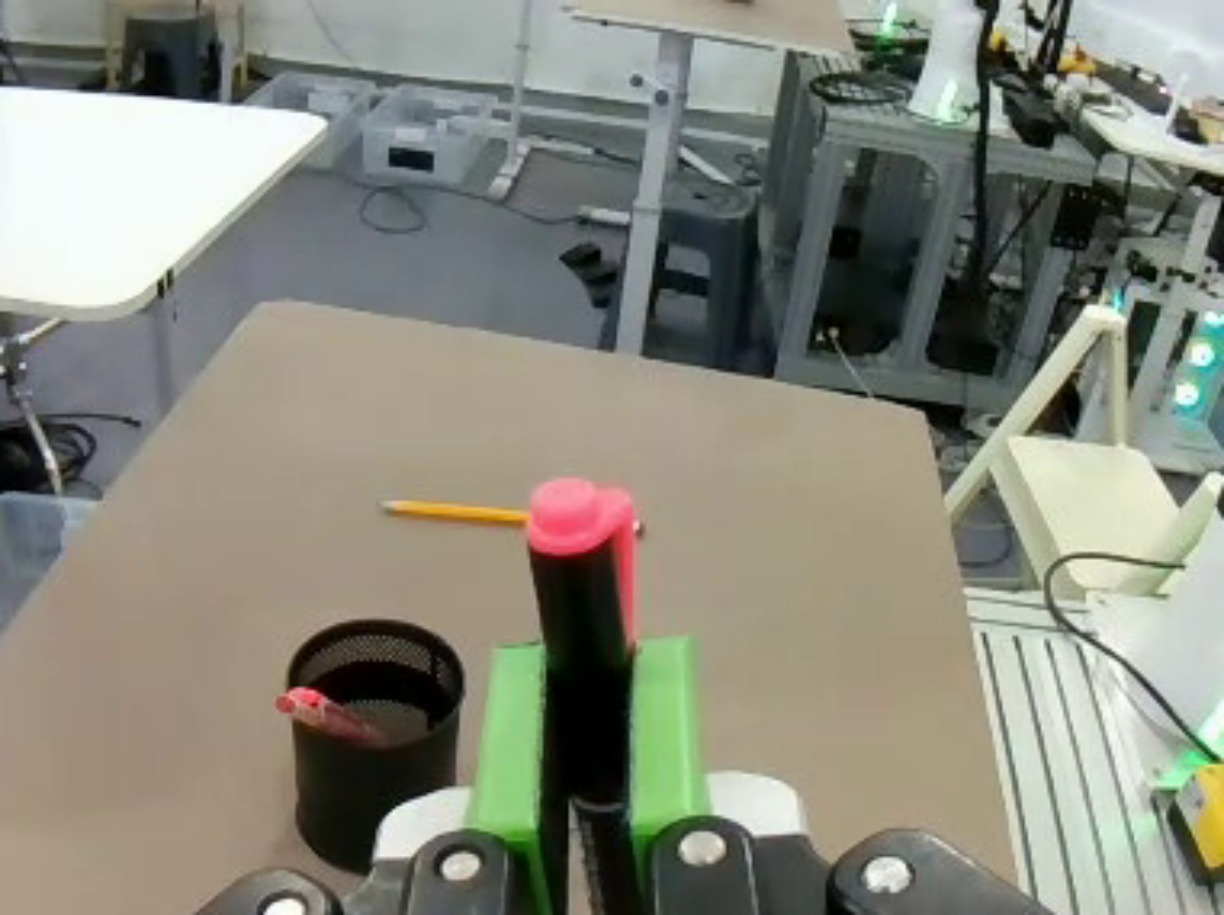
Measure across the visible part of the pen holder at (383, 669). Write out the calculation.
Real size ≈ 7.3 cm
Edge pixels: (293, 746), (454, 746)
Apparent size = 454 − 293 = 161 px
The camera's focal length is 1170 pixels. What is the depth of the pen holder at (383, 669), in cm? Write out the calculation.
Distance = focal length × real size / apparent size = 1170 × 7.3 / 161 = 53.0 cm
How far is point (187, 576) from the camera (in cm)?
70.4
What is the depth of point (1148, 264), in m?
2.54
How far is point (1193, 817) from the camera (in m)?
0.74
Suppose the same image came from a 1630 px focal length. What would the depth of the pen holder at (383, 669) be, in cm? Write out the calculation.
Distance = focal length × real size / apparent size = 1630 × 7.3 / 161 = 73.9 cm
